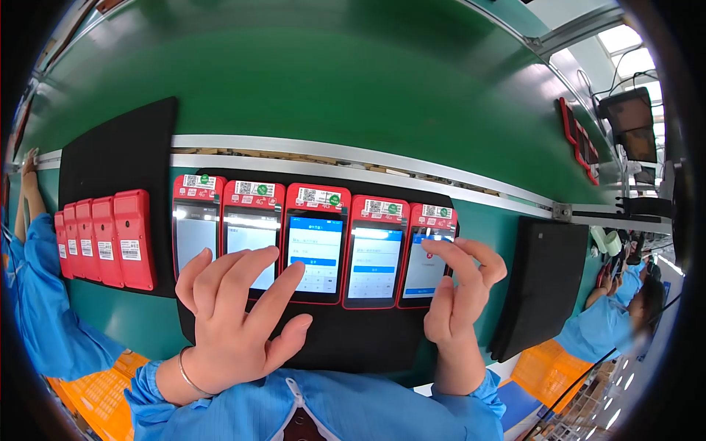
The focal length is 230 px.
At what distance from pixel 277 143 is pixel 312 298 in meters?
0.171

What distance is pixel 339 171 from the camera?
0.240 m

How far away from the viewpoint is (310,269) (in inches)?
8.43

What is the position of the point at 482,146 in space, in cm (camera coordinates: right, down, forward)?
(36.3, -18.5, 50.0)

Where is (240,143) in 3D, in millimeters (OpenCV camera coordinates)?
(-119, -83, 228)

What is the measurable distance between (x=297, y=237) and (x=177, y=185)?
140 mm

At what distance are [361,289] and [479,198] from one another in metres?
0.206

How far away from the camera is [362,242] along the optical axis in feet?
0.717

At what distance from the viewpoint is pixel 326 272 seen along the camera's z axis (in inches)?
8.53

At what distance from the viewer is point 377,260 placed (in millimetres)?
223

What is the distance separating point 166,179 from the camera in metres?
0.203

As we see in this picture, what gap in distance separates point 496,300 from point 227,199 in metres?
0.412

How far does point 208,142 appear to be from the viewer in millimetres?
218

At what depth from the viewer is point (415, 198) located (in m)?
0.241

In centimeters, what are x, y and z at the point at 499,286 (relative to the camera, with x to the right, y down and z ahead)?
(25.4, 11.6, 29.8)

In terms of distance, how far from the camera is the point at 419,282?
9.22 inches

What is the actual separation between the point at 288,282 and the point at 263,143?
6.22 inches
